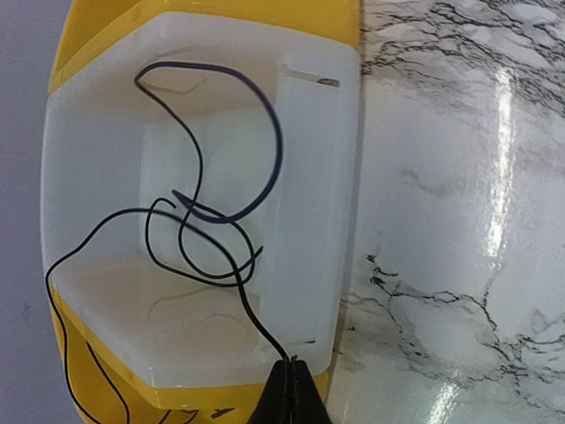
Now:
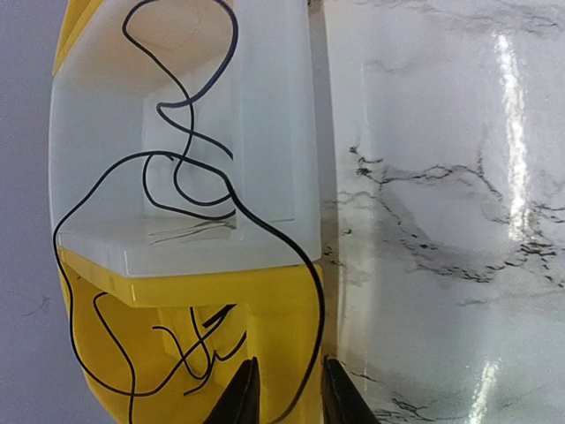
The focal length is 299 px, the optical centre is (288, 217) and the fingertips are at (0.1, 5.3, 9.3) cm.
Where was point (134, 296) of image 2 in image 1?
[159, 402]
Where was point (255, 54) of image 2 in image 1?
[299, 169]
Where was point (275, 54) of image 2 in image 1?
[320, 178]
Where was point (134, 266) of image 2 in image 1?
[159, 379]
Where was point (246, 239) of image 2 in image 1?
[268, 362]
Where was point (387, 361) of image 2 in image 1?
out of view
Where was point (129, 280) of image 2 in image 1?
[153, 389]
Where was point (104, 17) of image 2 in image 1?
[115, 64]
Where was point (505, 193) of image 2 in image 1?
[500, 324]
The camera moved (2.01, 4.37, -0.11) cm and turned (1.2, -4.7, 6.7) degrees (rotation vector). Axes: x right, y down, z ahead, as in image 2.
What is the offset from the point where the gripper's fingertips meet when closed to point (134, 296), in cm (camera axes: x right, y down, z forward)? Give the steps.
Same point in image 1: (159, 402)
Lens distortion: too large to triangulate
Depth by eye ≈ 8.7 cm
Right of the camera ≈ -5.0 cm
Down from the camera ≈ 2.6 cm
From the fingertips = (right, down, depth) - fingertips = (-5.0, 2.6, 8.7) - (0.1, 5.3, 9.3) = (-5.1, -2.7, -0.6) cm
Between the fingers? no
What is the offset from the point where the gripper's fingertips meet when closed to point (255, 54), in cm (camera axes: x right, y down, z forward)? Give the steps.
Same point in image 1: (299, 169)
Lens distortion: too large to triangulate
Depth by eye ≈ 8.9 cm
Right of the camera ≈ -1.1 cm
Down from the camera ≈ -5.5 cm
From the fingertips = (right, down, depth) - fingertips = (-1.1, -5.5, 8.9) - (0.1, 5.3, 9.3) = (-1.2, -10.8, -0.4) cm
Between the fingers? no
